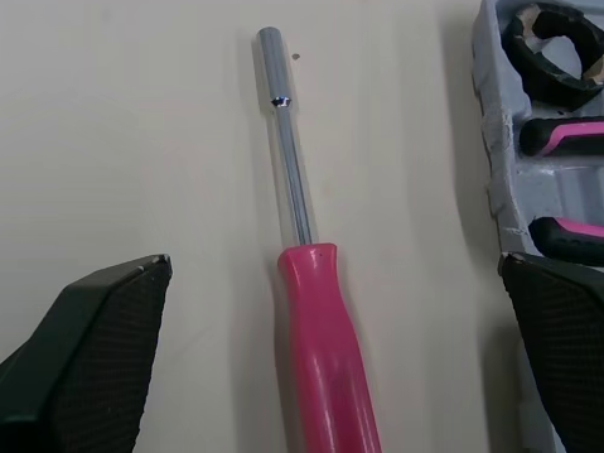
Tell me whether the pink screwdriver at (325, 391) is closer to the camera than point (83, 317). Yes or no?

No

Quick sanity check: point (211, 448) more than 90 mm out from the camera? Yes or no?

Yes

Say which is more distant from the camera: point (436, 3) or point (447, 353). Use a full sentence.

Comparing point (436, 3) with point (447, 353), the object at greater depth is point (436, 3).

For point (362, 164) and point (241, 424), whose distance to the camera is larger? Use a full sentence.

Comparing point (362, 164) with point (241, 424), the object at greater depth is point (362, 164).

